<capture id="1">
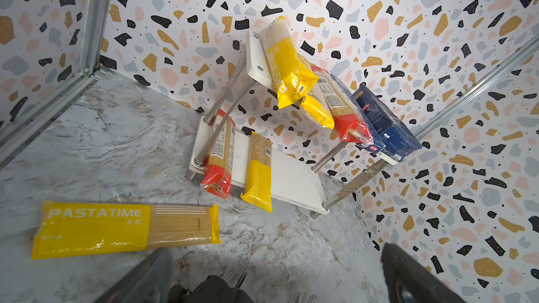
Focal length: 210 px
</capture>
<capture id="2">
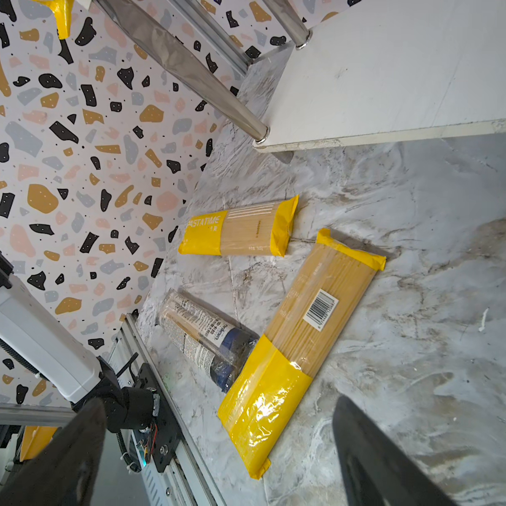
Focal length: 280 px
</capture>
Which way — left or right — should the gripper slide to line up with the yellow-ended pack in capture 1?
left
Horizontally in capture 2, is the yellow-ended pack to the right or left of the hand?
right
